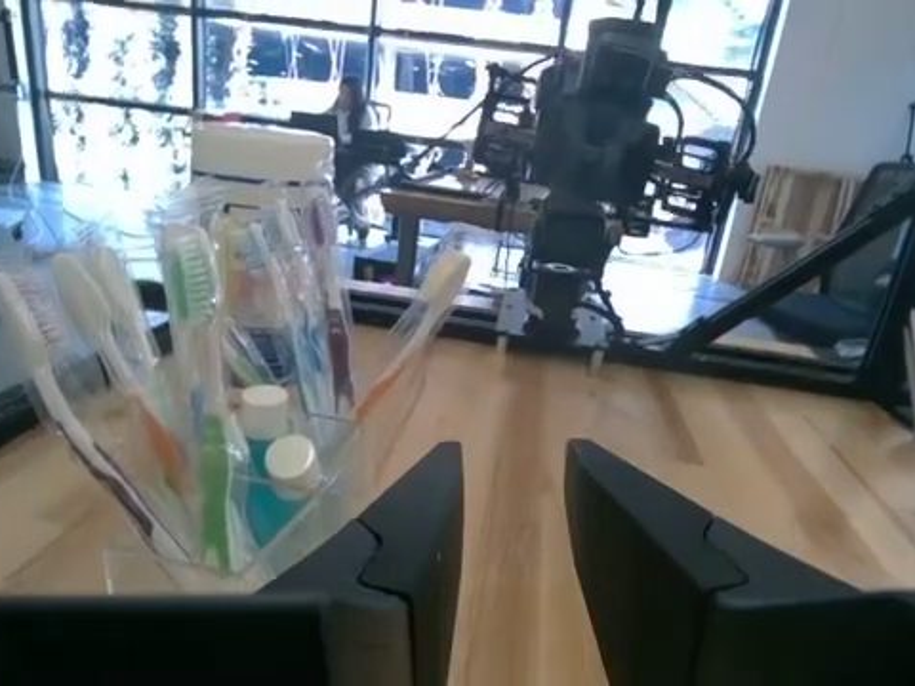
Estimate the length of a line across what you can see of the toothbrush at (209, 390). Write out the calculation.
Real span ≈ 13.1 cm
Edges: (187, 228), (234, 570)
Span in the image = √((234 - 187)² + (570 - 228)²) = 345 px
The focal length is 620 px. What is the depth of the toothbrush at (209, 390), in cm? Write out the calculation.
Depth = focal length · real span / span in the image = 620 · 13.1 / 345 = 23.5 cm
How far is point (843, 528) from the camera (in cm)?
43.1
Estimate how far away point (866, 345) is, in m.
0.693
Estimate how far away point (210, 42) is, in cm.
426.6
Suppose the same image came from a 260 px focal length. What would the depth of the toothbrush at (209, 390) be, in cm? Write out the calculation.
Depth = focal length · real span / span in the image = 260 · 13.1 / 345 = 9.9 cm
